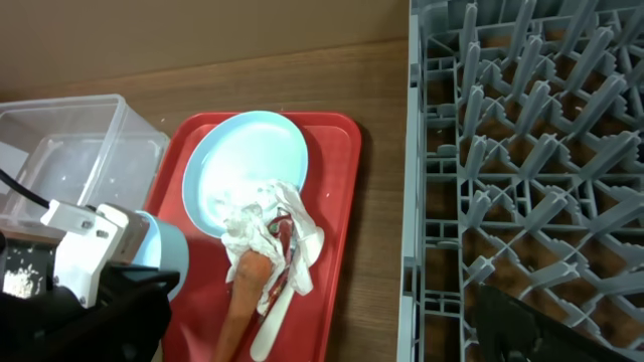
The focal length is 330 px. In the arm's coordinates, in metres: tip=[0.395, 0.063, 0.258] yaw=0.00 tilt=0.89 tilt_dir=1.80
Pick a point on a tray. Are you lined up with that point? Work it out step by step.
Tray: at (329, 131)
Where the gripper would land if lowered straight down: (391, 320)
Error right in the image ≈ -0.061 m
Error up in the image ≈ 0.233 m
Image right, in the arm's axes = (cos(yaw), sin(yaw)) = (cos(0.00), sin(0.00)) = (1.000, 0.000)
Image up, in the arm's axes = (-sin(yaw), cos(yaw)) = (0.000, 1.000)
Move = error right × image right + error up × image up = -0.061 × (1.000, 0.000) + 0.233 × (0.000, 1.000) = (-0.061, 0.233) m
Goal = tip + move = (0.395, 0.063) + (-0.061, 0.233) = (0.334, 0.296) m
Length of the move = √((-0.061)² + 0.233²) = 0.241 m
Lined up (within 0.02 m)? 0.241 ≥ 0.02, so no
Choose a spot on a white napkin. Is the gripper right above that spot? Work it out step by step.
White napkin: at (247, 235)
Where the gripper would land if lowered straight down: (391, 320)
Error right in the image ≈ -0.146 m
Error up in the image ≈ 0.086 m
Image right, in the arm's axes = (cos(yaw), sin(yaw)) = (cos(0.00), sin(0.00)) = (1.000, 0.000)
Image up, in the arm's axes = (-sin(yaw), cos(yaw)) = (0.000, 1.000)
Move = error right × image right + error up × image up = -0.146 × (1.000, 0.000) + 0.086 × (0.000, 1.000) = (-0.146, 0.086) m
Goal = tip + move = (0.395, 0.063) + (-0.146, 0.086) = (0.249, 0.149) m
Length of the move = √((-0.146)² + 0.086²) = 0.169 m
Lined up (within 0.02 m)? 0.169 ≥ 0.02, so no
